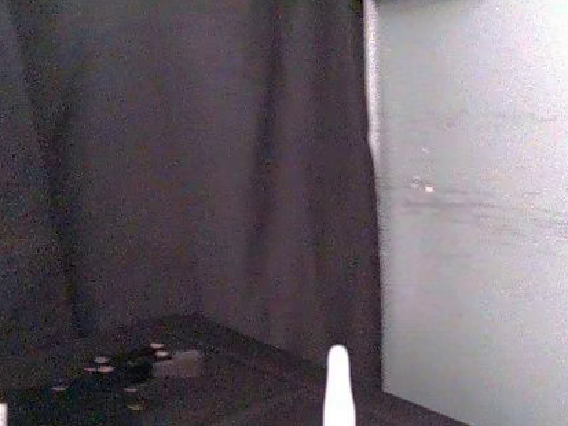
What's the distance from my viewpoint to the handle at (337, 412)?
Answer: The handle at (337, 412) lies at roughly 14.7 centimeters from the camera.
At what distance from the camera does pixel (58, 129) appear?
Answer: The distance from the camera to pixel (58, 129) is 68.8 centimeters.
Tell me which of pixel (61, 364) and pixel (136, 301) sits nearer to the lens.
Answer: In the comparison between pixel (61, 364) and pixel (136, 301), the closer to the camera is pixel (61, 364).
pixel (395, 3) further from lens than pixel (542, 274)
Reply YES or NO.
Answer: YES.
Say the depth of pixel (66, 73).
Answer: Pixel (66, 73) lies at roughly 68.7 centimeters from the camera.
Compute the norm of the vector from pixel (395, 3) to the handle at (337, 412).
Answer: The actual distance between pixel (395, 3) and the handle at (337, 412) is close to 77.3 centimeters.
